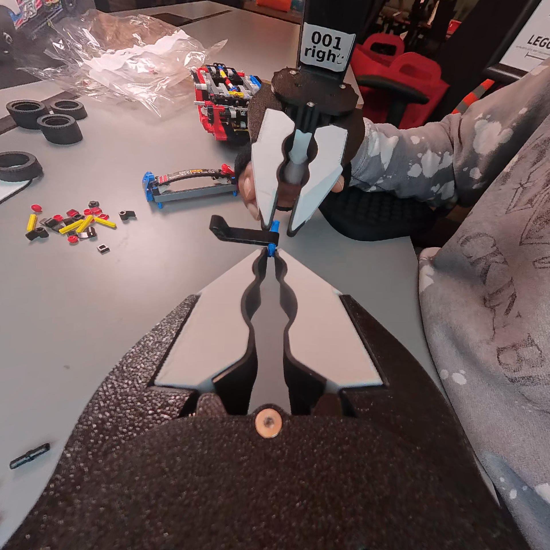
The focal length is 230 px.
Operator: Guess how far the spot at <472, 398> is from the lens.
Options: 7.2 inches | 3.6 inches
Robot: 7.2 inches
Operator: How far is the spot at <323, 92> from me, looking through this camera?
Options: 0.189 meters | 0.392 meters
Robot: 0.189 meters
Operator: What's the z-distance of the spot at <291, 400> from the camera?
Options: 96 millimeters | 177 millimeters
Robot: 177 millimeters
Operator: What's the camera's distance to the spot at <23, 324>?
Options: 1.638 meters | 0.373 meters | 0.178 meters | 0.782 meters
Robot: 0.178 meters
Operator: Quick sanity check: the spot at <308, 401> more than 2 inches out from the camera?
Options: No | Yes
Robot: Yes
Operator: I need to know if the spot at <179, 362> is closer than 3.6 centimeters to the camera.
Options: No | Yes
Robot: No
